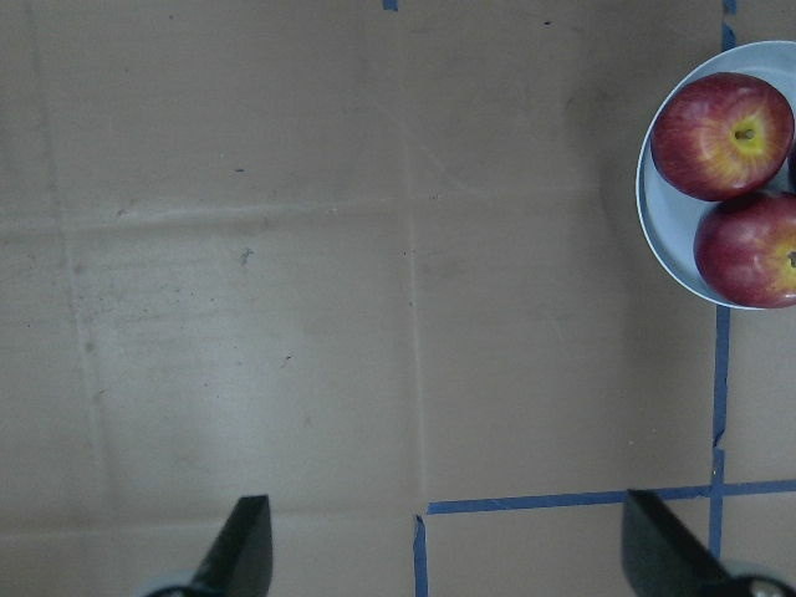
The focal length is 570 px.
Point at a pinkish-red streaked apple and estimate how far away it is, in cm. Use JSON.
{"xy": [723, 133], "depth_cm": 34.0}
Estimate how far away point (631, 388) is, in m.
0.44
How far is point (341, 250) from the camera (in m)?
0.42
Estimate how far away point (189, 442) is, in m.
0.44
